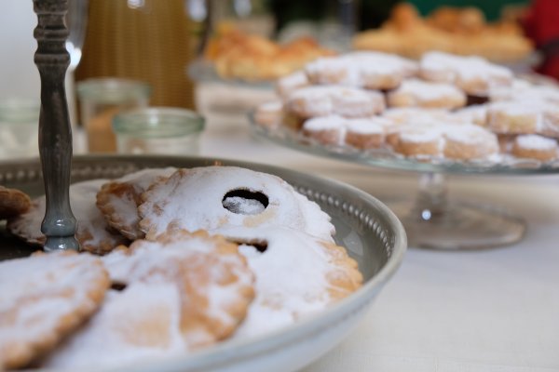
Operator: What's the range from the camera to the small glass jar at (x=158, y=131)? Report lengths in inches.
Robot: The small glass jar at (x=158, y=131) sits about 40.3 in away.
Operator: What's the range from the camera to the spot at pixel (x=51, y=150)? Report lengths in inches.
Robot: The spot at pixel (x=51, y=150) sits about 28.0 in away.
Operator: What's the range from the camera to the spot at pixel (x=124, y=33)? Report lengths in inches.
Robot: The spot at pixel (x=124, y=33) sits about 47.9 in away.
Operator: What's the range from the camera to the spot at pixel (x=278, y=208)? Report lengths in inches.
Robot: The spot at pixel (x=278, y=208) sits about 28.5 in away.
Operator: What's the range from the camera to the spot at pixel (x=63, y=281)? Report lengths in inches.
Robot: The spot at pixel (x=63, y=281) sits about 24.1 in away.
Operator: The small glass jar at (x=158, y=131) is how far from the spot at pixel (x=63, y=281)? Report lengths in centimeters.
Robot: Approximately 42.3 cm.
